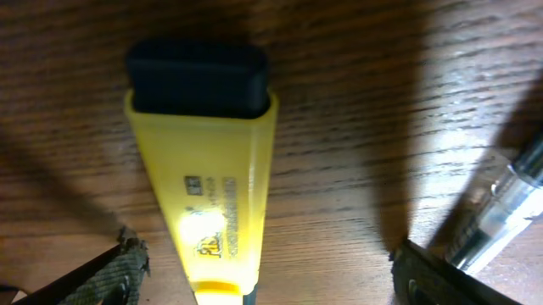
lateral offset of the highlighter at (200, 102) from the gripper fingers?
Roughly 0.011 metres left for the highlighter at (200, 102).
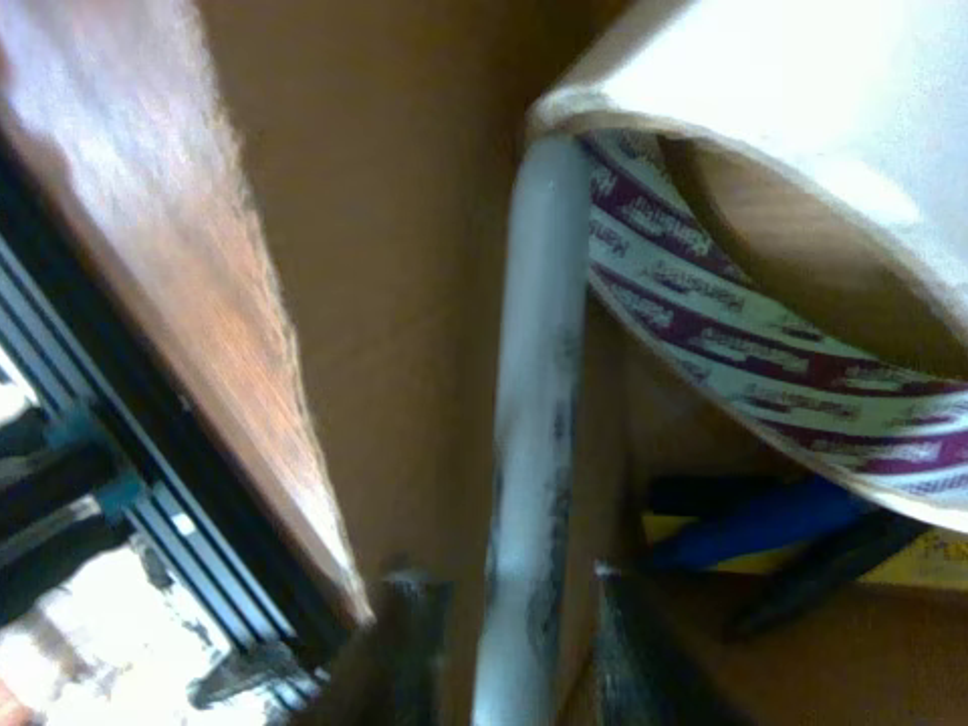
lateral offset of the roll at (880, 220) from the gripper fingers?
Roughly 0.036 metres right for the roll at (880, 220).
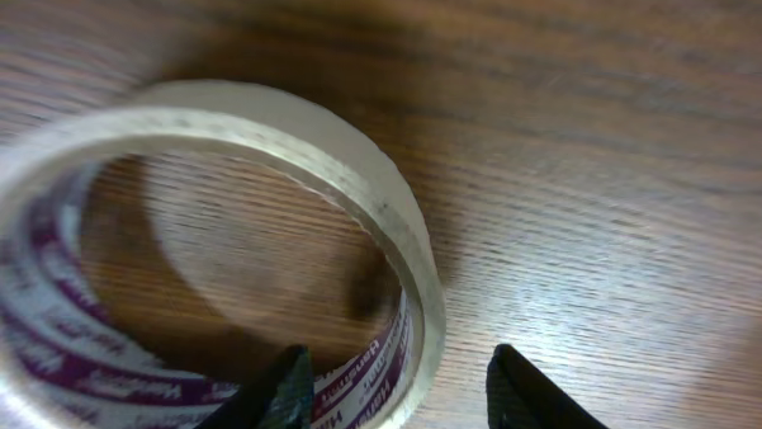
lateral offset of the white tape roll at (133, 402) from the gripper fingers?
Roughly 0.067 metres left for the white tape roll at (133, 402).
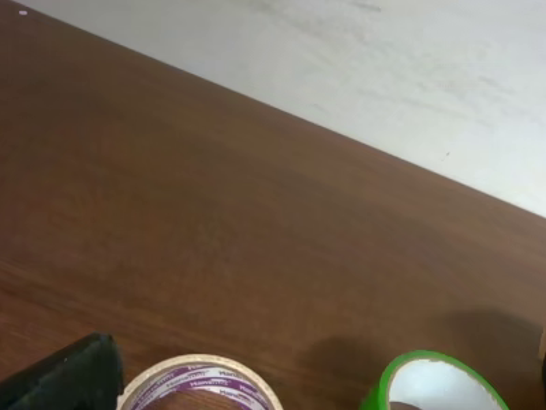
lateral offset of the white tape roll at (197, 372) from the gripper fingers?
Roughly 0.079 metres left for the white tape roll at (197, 372).
